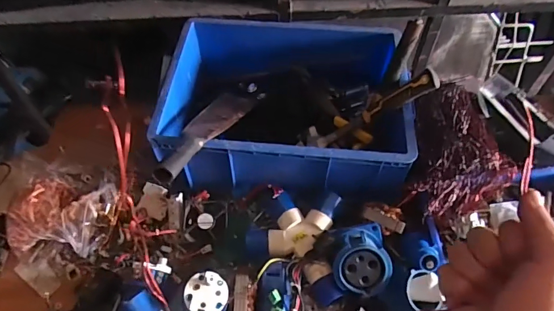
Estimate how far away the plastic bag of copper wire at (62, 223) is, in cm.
80.7
